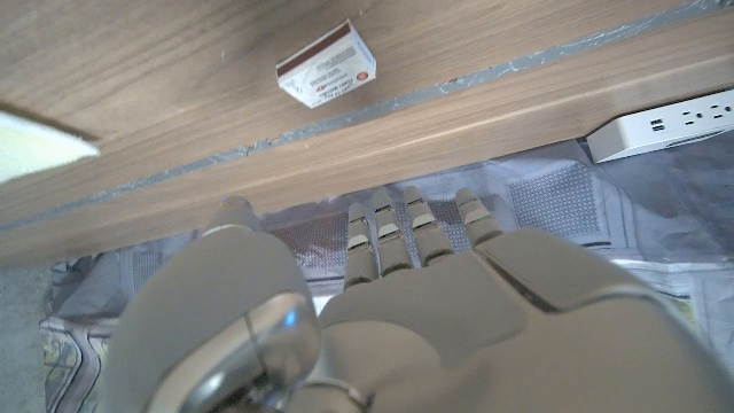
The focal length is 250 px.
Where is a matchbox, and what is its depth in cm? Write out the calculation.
Pixel: (327, 65)
Endpoints: (289, 94), (366, 46)
Apparent span = sqrt((366 - 289)**2 + (94 - 46)**2) = 91 px
True span ~ 5.7 cm
Depth = focal length * true span / apparent span = 250 * 5.7 / 91 = 15.7 cm
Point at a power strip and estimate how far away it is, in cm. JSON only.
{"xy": [664, 115], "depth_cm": 34.4}
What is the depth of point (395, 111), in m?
0.24
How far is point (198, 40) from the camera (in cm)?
13.6
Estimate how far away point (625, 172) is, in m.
0.40
